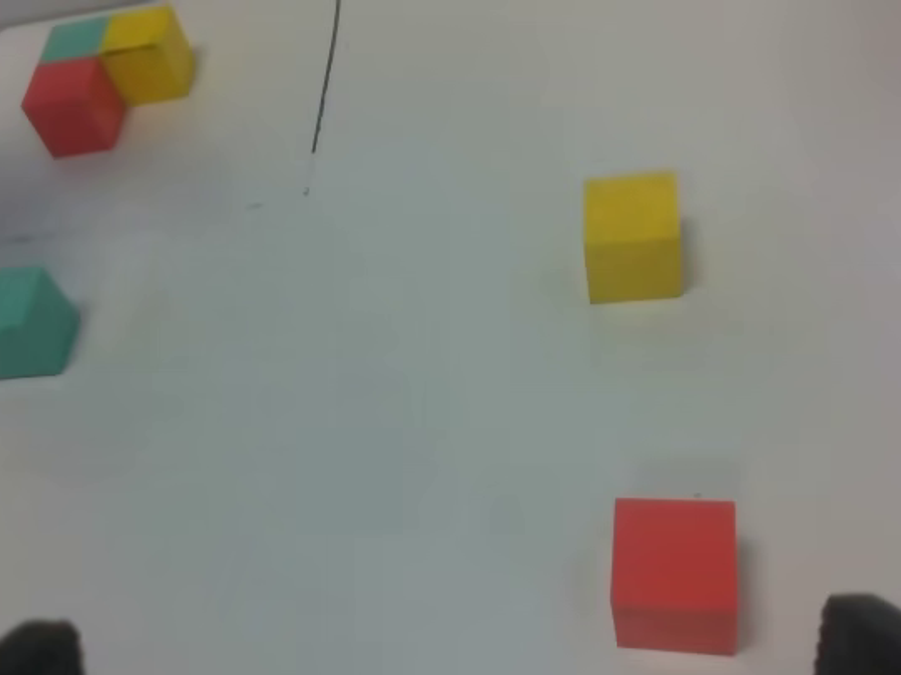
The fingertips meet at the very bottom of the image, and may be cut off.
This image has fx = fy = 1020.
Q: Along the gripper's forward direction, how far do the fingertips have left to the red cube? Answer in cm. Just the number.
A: 16.6
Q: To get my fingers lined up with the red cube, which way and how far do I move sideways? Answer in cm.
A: right by 8.5
